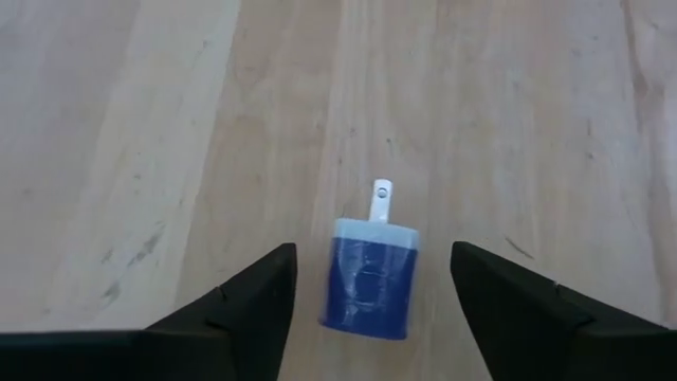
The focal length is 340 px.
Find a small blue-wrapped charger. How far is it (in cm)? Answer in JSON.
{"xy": [374, 245], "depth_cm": 10.4}
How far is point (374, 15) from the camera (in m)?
0.164
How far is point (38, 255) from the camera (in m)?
0.129
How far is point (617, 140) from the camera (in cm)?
15.2
